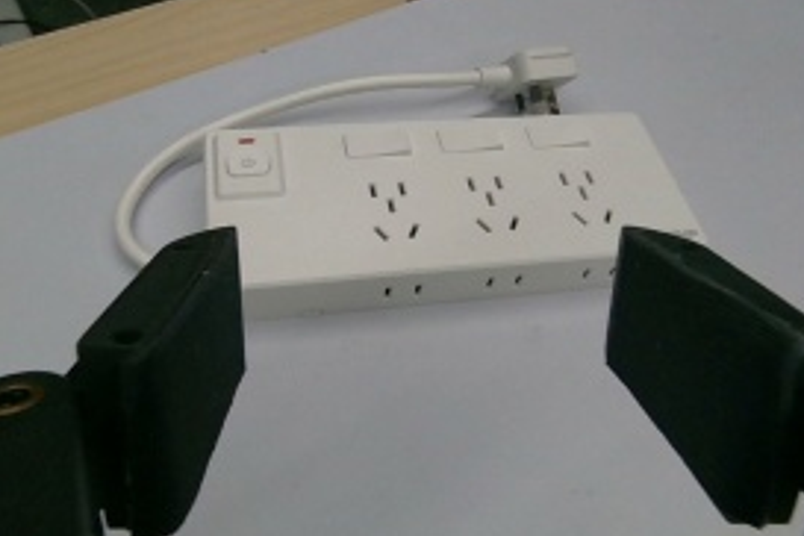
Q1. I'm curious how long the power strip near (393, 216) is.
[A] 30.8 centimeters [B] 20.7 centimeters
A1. [B] 20.7 centimeters

